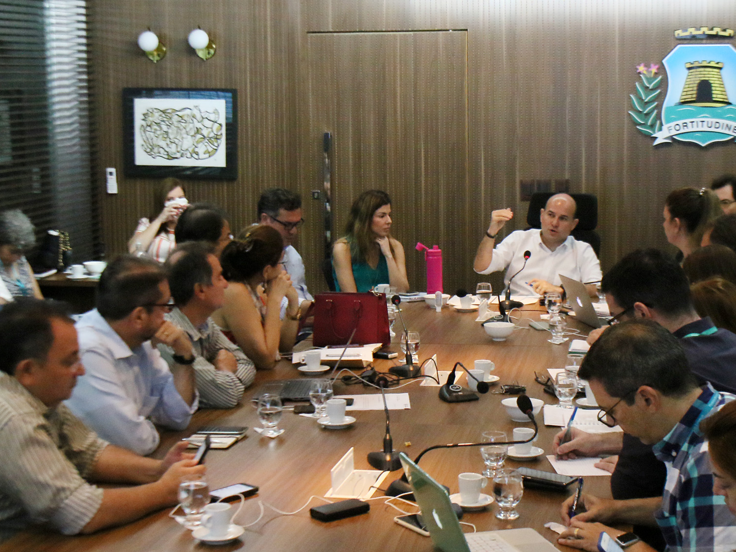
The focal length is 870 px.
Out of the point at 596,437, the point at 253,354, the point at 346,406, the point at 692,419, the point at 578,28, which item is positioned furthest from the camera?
the point at 578,28

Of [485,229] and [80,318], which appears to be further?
[485,229]

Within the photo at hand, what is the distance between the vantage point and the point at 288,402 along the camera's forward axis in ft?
10.3

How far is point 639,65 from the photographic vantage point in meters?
6.23

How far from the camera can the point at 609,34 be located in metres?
6.26

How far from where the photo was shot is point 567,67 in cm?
636

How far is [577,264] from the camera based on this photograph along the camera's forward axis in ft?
18.5

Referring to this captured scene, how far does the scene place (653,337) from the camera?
2093 mm

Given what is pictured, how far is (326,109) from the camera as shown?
6.70 metres

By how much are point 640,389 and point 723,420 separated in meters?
0.44

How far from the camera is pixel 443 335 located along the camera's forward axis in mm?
4312

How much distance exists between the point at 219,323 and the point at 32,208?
317cm

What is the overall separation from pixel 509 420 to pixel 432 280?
9.23 feet

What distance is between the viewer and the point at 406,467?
6.52 feet

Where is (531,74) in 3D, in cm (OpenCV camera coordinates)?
(121, -150, 641)

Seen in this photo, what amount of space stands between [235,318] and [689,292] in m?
1.84

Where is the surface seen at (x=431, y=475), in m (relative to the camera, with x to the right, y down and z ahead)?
(0.18, 0.55, 2.40)

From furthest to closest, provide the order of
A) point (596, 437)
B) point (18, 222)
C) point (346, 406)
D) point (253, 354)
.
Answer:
1. point (18, 222)
2. point (253, 354)
3. point (346, 406)
4. point (596, 437)

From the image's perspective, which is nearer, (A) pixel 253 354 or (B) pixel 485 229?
(A) pixel 253 354

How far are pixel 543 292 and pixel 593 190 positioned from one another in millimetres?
1479

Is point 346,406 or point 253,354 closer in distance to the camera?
point 346,406

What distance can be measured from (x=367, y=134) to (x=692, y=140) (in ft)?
7.87

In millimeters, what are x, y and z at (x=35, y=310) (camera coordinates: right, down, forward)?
(-832, 85, 2219)
